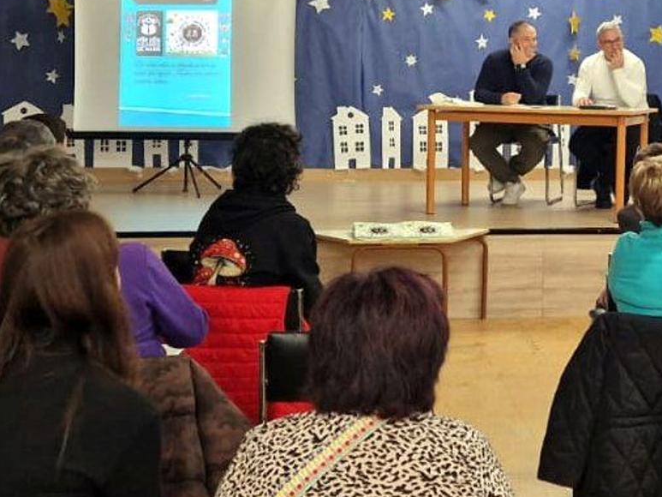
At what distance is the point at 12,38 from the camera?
34.2ft

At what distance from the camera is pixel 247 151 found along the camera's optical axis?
4336 mm

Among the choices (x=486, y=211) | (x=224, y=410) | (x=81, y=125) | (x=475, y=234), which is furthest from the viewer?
(x=81, y=125)

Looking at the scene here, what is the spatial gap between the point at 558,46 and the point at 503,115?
353cm

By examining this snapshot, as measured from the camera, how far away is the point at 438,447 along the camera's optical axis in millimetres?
1908

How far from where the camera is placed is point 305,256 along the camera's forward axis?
4339 millimetres

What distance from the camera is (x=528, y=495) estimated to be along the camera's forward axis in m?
4.24

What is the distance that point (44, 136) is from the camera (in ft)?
14.0

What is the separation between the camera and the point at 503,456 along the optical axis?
461 cm

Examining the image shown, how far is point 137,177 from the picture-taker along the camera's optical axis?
10.5 m

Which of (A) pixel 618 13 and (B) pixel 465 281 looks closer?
(B) pixel 465 281

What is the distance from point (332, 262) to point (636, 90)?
8.31ft

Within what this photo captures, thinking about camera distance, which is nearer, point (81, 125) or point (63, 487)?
point (63, 487)

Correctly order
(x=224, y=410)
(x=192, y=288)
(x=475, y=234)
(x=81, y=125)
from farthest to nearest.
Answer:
1. (x=81, y=125)
2. (x=475, y=234)
3. (x=192, y=288)
4. (x=224, y=410)

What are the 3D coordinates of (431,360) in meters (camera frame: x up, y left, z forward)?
(-0.16, -0.15, 1.98)

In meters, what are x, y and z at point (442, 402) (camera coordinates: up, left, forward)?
(-0.60, -0.43, 5.33)

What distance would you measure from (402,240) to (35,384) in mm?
4877

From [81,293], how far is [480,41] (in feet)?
30.3

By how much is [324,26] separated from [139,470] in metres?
9.08

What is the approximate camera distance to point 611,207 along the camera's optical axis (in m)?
8.51

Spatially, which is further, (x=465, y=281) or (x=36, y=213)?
(x=465, y=281)

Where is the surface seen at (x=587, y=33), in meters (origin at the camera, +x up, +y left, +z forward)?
(1.73, -2.08, 11.08)

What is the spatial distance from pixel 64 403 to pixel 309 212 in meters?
6.27
